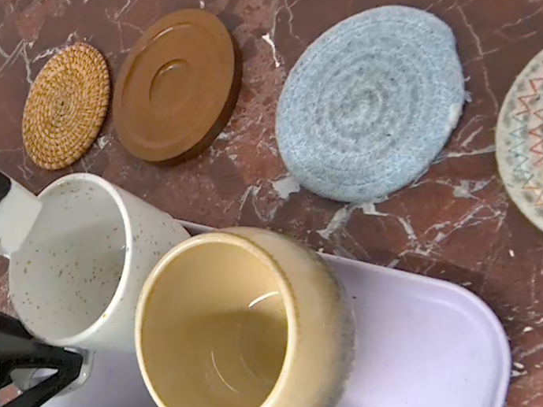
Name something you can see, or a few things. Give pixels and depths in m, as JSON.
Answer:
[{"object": "tray", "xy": [444, 347], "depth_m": 0.279}]

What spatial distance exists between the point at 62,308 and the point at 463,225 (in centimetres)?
22.8

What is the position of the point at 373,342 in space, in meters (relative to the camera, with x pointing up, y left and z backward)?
(-0.070, -0.051, -0.294)

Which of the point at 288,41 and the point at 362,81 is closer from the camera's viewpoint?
the point at 362,81

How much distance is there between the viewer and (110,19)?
17.91 inches

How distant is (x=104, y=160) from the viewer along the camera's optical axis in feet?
1.378

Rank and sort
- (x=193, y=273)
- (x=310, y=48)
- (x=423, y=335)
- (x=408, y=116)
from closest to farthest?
(x=193, y=273)
(x=423, y=335)
(x=408, y=116)
(x=310, y=48)

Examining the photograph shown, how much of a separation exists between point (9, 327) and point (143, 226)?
0.298 feet

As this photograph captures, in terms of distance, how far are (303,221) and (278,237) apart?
76 mm

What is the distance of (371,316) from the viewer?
0.297m

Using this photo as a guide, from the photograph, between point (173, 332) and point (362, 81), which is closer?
point (173, 332)

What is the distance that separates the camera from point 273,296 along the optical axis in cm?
30.6

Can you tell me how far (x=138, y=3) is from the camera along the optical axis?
0.443 meters

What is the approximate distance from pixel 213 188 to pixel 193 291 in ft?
0.355

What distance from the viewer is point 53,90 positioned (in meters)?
0.461

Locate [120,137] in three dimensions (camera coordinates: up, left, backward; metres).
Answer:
(0.049, 0.124, -0.419)

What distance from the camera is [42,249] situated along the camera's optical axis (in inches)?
12.10

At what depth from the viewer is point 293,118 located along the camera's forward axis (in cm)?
34.4
